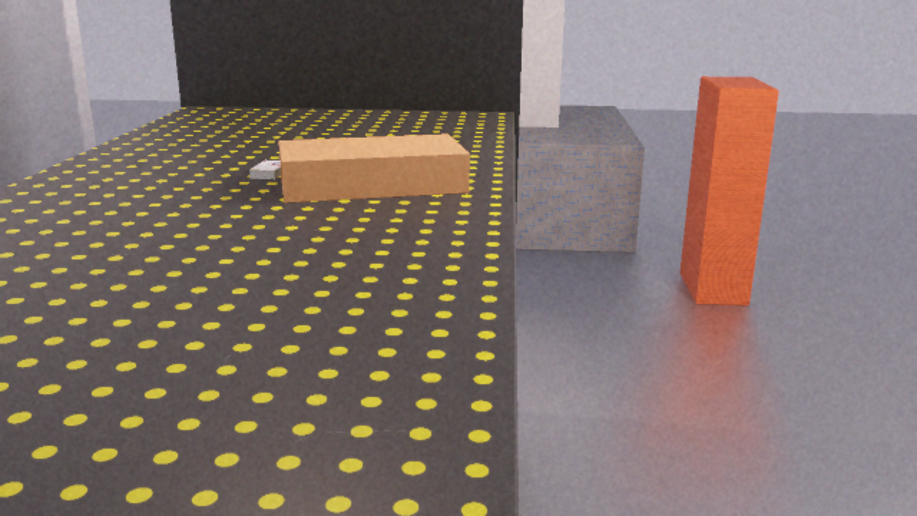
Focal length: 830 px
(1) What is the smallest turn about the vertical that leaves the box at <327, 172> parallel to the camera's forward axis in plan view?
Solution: roughly 77 deg
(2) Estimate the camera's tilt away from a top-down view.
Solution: roughly 70 deg
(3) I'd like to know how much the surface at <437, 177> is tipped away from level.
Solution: roughly 90 deg
